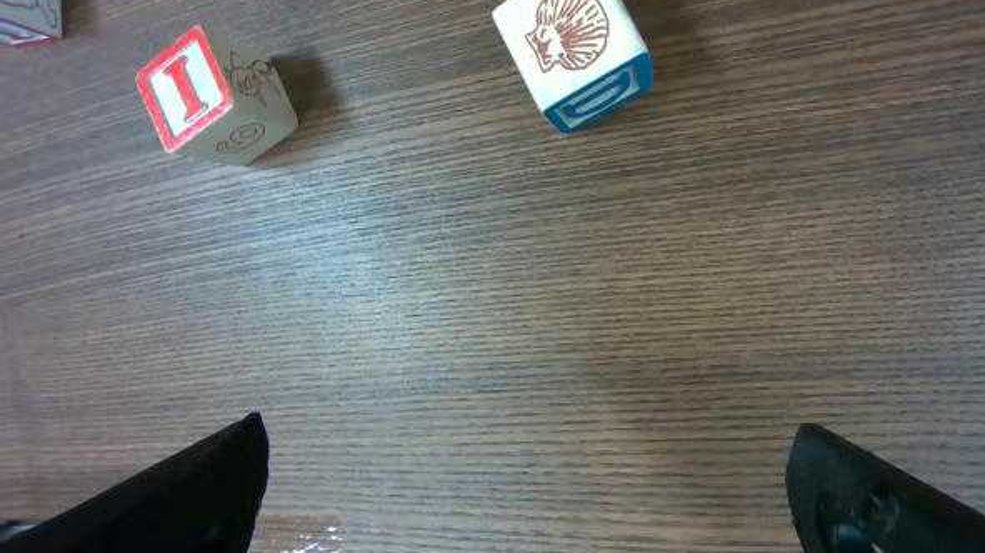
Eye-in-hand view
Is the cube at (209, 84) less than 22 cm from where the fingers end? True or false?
True.
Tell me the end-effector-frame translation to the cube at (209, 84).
9.8 cm left, 5.0 cm up, 9.7 cm forward.
